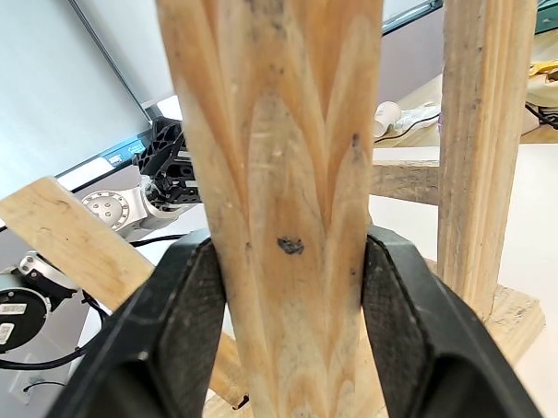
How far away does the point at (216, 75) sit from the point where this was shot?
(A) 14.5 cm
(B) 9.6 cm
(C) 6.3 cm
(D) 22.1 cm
(C)
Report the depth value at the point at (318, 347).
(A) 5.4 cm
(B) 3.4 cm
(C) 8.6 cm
(C)
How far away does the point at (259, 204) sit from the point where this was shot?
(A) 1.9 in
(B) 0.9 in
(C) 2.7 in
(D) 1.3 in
(C)
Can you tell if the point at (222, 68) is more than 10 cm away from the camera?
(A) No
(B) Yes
(A)
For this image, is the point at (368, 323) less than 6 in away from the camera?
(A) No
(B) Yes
(B)
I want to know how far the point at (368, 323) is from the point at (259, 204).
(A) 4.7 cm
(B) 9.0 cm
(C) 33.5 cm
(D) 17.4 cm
(A)
